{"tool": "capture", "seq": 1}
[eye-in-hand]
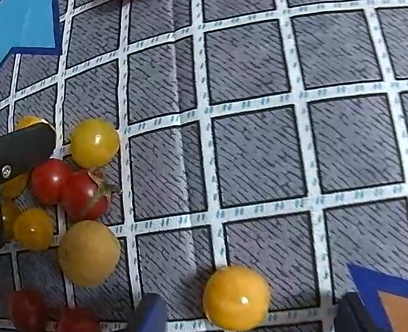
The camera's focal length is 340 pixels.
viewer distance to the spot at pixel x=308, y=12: 14cm.
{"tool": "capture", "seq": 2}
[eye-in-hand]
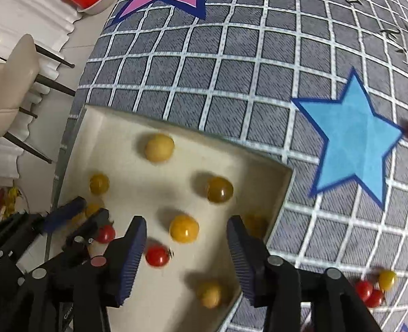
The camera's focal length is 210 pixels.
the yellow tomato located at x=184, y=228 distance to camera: 16cm.
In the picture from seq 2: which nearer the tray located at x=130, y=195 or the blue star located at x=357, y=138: The blue star.
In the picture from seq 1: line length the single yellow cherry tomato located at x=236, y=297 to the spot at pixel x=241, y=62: 10cm.
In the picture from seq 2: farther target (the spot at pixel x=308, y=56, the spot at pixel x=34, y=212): The spot at pixel x=34, y=212.
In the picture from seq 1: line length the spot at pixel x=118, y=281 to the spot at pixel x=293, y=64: 12cm.
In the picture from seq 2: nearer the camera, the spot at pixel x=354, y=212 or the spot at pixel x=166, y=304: The spot at pixel x=354, y=212.
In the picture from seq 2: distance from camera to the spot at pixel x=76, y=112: 23cm.
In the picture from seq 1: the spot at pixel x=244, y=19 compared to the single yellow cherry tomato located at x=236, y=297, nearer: The single yellow cherry tomato located at x=236, y=297.
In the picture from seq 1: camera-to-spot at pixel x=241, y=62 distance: 14cm.
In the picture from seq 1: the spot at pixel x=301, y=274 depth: 12cm.
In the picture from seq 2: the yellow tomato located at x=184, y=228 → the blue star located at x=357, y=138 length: 17cm.
